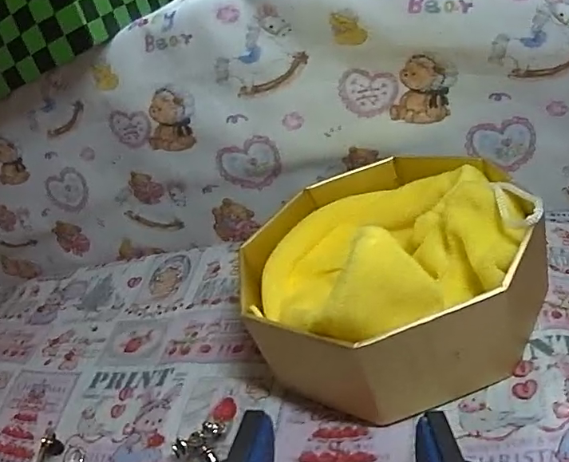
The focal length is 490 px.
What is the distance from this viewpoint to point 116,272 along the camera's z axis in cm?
31.0

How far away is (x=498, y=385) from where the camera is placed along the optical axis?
0.152m

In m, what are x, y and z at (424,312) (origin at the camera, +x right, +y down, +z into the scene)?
(0.043, 0.025, 0.144)

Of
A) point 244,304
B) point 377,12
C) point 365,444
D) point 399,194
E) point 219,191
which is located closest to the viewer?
point 365,444

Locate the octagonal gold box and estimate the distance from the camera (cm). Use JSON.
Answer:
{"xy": [396, 374], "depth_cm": 14.4}

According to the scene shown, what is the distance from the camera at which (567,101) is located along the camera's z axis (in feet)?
0.656

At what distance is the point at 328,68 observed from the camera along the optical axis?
226 millimetres

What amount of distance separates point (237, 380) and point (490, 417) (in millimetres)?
105

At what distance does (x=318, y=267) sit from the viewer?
209 mm

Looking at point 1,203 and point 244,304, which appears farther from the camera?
point 1,203

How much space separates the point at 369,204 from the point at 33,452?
0.673 ft

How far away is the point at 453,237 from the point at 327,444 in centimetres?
9.2

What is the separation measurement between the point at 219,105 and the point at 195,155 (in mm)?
33

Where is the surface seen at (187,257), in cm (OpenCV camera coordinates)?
(-5.9, 1.5, 29.6)

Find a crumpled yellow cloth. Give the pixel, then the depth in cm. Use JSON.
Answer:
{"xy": [388, 254], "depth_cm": 14.3}

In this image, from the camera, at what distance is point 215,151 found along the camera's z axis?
26.1 cm

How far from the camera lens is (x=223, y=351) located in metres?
0.219

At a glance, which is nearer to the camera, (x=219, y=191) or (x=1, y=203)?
(x=219, y=191)

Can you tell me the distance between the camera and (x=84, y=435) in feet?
0.660
